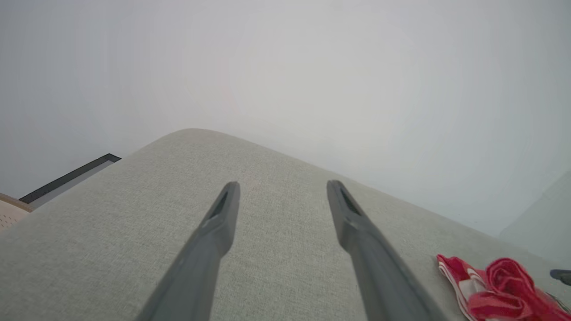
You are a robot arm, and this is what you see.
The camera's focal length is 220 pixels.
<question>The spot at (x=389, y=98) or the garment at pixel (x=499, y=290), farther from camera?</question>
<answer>the spot at (x=389, y=98)</answer>
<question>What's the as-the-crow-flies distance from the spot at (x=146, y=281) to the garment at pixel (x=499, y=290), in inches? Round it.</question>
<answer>about 15 in</answer>
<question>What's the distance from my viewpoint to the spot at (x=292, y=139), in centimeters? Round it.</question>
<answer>about 65 cm</answer>
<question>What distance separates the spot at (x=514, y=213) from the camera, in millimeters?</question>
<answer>about 652 mm</answer>
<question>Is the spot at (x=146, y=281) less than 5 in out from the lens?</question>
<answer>no</answer>
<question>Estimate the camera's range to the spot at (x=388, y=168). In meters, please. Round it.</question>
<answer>about 0.64 m</answer>
